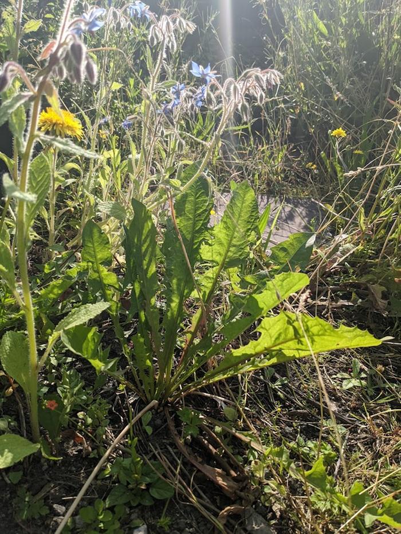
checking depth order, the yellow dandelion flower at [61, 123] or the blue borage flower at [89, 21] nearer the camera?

blue borage flower

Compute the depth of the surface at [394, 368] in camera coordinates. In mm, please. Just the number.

816

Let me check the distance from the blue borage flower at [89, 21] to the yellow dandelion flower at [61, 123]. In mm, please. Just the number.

291

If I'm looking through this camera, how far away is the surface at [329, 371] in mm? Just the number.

800

